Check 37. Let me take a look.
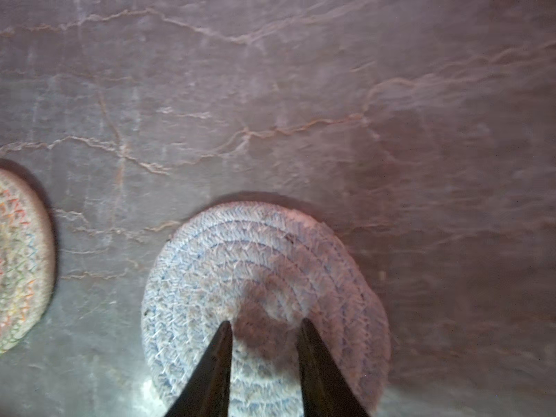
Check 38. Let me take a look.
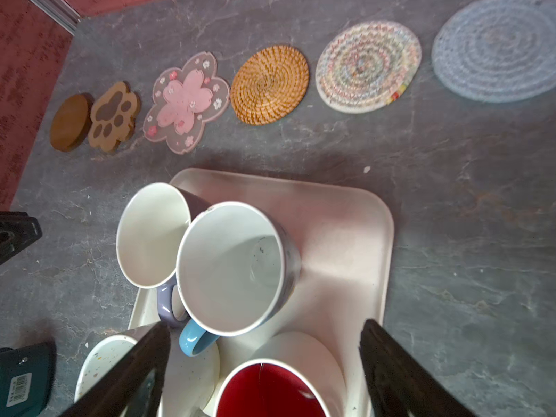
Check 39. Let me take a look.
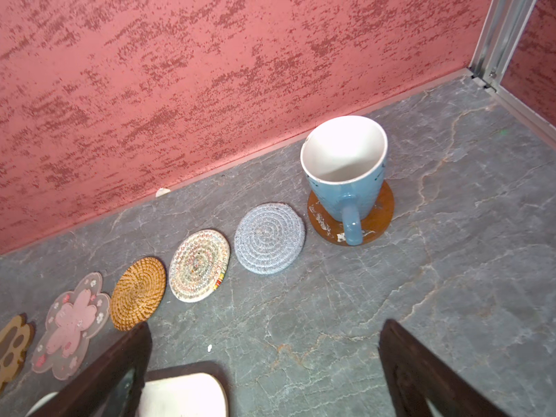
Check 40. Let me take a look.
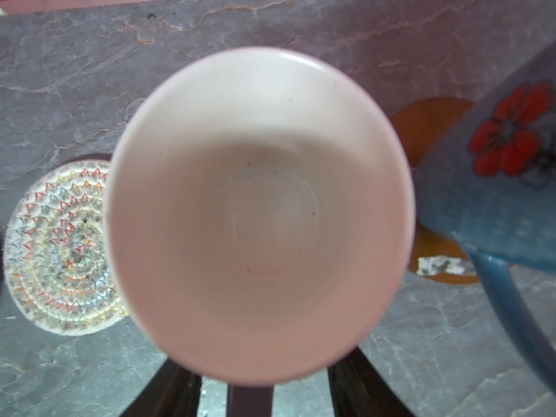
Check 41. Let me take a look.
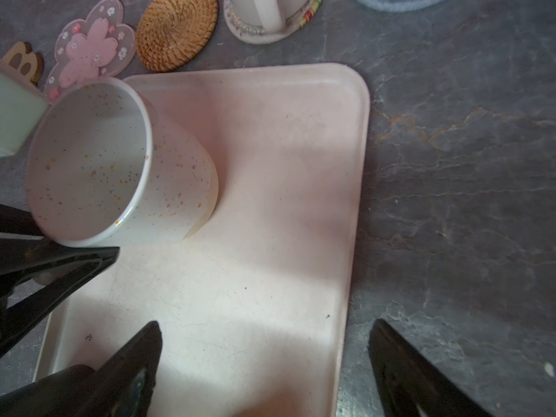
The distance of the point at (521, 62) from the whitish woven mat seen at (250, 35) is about 8.1 inches.
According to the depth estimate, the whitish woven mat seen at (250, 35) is 8.5 inches from the camera.
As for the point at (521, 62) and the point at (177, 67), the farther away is the point at (177, 67).
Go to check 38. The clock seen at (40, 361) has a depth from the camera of 12.1 inches.
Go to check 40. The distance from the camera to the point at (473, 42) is 6.8 inches.
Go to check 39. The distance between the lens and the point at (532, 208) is 10.5 inches.
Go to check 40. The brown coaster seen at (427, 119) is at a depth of 6.1 inches.
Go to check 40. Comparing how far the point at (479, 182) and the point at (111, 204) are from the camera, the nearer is the point at (111, 204).
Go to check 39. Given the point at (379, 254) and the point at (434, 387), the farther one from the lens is the point at (379, 254).
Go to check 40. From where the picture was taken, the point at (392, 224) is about 2.7 inches away.
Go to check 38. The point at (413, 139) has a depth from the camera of 9.4 inches.
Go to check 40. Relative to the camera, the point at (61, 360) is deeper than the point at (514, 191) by 2.7 inches.
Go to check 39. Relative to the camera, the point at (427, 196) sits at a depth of 12.1 inches.
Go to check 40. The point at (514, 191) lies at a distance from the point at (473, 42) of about 6.3 inches.
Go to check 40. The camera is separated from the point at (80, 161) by 5.9 inches.
